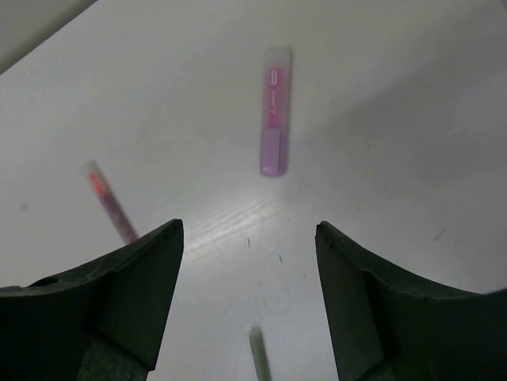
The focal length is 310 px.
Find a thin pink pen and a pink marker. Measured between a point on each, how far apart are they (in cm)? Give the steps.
Thin pink pen: at (111, 203), depth ≈ 34.5 cm
Pink marker: at (273, 111), depth ≈ 29.9 cm
Gap across the image ≈ 20.1 cm
Depth gap = 34.5 - 29.9 = 4.6 cm
Total distance = sqrt(gap across the image^2 + depth gap^2) = sqrt(20.1^2 + 4.6^2) = 20.6 cm
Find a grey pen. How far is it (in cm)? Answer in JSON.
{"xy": [260, 353], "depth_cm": 32.4}
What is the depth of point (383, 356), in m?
0.067
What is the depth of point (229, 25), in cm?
29.9
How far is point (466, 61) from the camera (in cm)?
26.4
